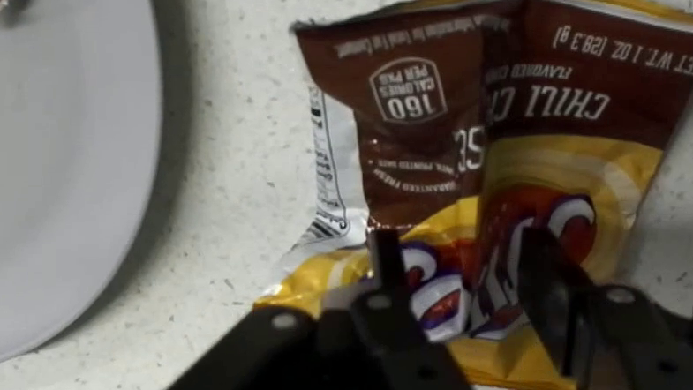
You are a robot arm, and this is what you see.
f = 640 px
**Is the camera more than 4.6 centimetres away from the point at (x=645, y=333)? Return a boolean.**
true

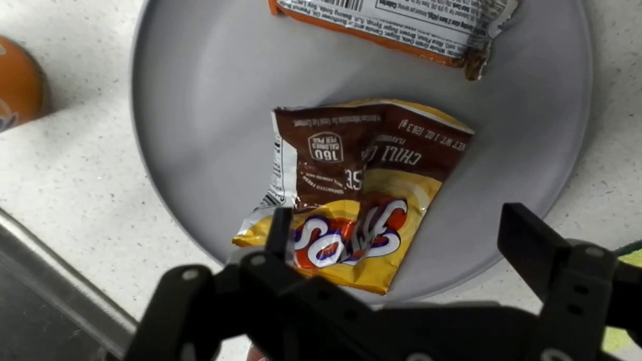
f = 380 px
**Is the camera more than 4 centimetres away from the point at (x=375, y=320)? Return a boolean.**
true

